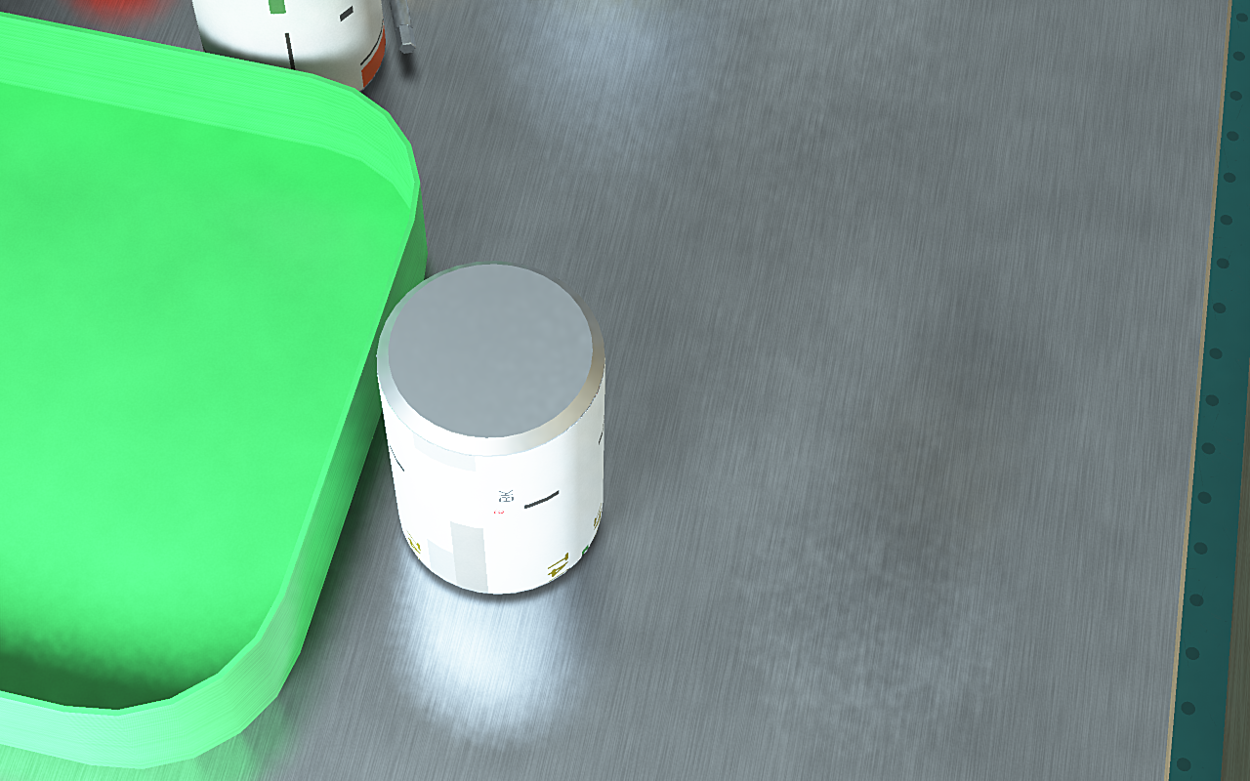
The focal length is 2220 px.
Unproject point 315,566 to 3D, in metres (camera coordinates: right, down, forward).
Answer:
(-0.108, 0.062, 0.776)

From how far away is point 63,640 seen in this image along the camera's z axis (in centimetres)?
77.7

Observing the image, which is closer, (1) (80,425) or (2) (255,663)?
(2) (255,663)

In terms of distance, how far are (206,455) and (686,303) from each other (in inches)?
7.52

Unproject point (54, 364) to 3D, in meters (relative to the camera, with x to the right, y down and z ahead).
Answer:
(-0.215, -0.010, 0.834)

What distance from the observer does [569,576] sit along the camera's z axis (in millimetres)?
796

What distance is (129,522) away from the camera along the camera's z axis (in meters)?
0.801

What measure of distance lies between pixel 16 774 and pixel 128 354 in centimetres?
16.7

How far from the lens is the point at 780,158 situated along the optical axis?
0.893m

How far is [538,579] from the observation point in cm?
78.4

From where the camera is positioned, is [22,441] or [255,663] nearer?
[255,663]

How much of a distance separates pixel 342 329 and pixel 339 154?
0.271 ft

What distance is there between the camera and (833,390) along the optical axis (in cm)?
83.8

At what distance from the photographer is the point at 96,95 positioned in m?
0.893

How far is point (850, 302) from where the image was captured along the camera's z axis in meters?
0.858

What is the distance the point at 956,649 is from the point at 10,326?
14.73 inches

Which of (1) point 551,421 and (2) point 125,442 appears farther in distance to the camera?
(2) point 125,442
